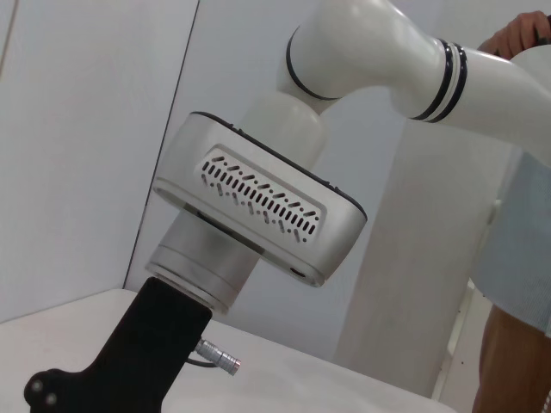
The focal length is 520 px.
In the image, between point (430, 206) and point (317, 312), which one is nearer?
point (317, 312)

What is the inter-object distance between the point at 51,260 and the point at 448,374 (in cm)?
157.3

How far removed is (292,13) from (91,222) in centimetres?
46.0

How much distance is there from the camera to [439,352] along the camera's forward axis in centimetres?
178.2

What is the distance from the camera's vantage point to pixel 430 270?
1.726 metres

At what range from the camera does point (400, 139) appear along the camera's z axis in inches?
33.81

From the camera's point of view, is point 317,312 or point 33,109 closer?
point 33,109

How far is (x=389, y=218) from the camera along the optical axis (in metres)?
1.718

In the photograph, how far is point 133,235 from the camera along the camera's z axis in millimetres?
903

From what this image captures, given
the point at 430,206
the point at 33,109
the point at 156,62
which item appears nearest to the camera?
the point at 33,109

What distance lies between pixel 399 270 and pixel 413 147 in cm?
40.5

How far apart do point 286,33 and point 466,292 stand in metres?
1.284

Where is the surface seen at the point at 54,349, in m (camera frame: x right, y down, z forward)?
(-0.249, 0.163, 0.614)

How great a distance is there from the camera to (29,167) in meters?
0.603

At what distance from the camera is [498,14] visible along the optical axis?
64.66 inches

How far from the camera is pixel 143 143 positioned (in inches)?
33.20

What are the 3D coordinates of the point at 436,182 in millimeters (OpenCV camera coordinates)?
(541, -85, 1704)

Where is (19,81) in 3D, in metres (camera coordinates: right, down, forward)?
(-0.260, -0.133, 0.551)

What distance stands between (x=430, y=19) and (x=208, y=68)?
366mm

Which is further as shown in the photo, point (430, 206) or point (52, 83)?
point (430, 206)

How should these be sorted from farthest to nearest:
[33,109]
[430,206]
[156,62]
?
[430,206]
[156,62]
[33,109]

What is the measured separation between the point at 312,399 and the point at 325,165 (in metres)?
0.374

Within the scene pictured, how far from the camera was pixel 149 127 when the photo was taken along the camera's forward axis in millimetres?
852
